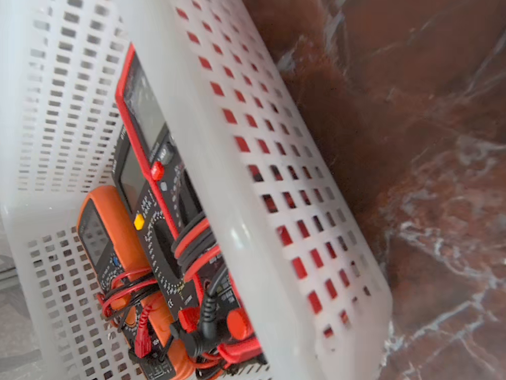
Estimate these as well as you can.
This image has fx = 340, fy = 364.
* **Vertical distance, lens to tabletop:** 0.154 metres
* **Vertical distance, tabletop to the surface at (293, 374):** 0.106 metres
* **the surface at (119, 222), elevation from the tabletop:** 0.043 metres
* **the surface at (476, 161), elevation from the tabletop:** 0.000 metres
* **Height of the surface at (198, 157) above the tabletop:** 0.107 metres
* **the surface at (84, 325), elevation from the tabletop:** 0.071 metres
